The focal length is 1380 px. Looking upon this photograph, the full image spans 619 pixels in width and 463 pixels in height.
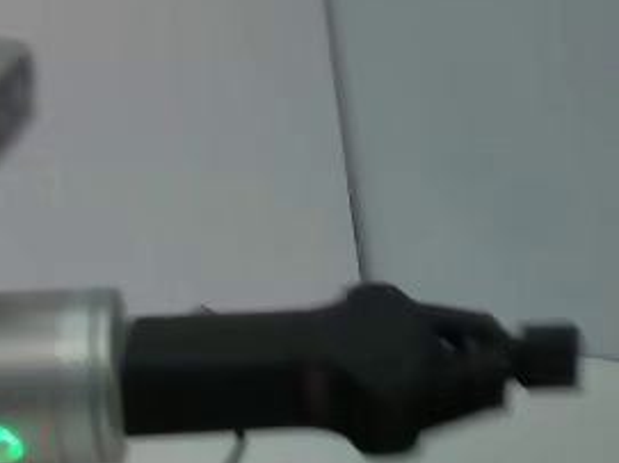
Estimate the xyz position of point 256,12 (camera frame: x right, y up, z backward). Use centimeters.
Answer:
(-3.6, 15.0, -96.1)

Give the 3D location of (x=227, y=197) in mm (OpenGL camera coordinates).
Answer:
(-57, 23, -957)

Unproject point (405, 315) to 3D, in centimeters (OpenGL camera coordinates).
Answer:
(3.1, -2.7, -44.4)

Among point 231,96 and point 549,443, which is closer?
point 549,443

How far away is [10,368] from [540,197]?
1.563ft

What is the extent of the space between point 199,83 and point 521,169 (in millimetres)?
237

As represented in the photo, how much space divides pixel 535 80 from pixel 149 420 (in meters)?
0.451

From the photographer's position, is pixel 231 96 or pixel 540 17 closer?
pixel 540 17

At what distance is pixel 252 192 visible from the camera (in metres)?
0.968

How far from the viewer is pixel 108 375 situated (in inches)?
16.29

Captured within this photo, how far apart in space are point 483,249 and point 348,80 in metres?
0.173

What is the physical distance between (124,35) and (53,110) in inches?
2.72

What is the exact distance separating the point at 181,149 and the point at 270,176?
0.071 metres

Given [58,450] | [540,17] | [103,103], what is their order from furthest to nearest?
[103,103] > [540,17] > [58,450]

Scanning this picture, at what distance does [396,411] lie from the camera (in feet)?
1.377

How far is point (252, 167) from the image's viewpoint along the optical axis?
0.967 metres

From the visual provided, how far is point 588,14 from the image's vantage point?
0.759m

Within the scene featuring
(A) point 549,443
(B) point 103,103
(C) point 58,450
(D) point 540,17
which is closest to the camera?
(C) point 58,450

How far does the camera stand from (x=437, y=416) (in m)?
0.432

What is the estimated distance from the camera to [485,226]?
879 mm

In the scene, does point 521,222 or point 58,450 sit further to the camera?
point 521,222

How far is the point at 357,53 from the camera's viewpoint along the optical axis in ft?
3.160

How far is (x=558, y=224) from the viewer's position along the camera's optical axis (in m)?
0.815
